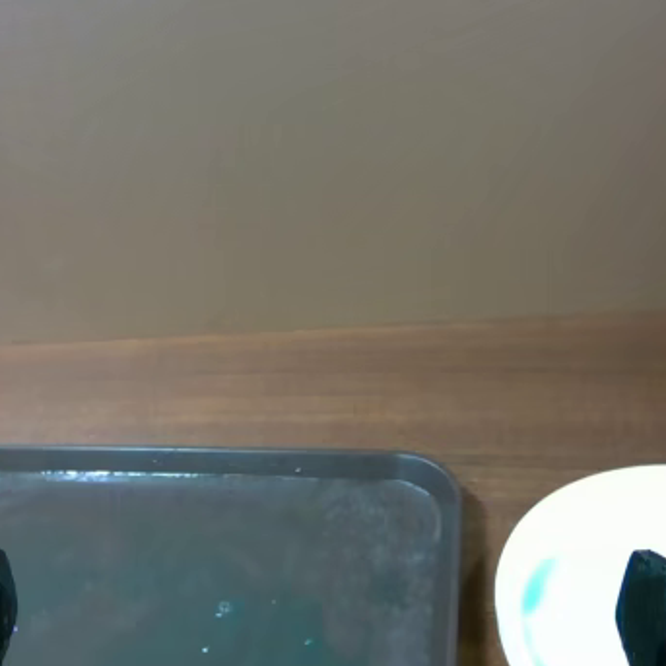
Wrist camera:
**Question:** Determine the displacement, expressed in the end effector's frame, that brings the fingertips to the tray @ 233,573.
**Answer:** 4.7 cm left; 18.8 cm down; 19.4 cm forward.

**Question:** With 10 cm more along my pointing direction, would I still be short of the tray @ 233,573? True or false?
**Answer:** True.

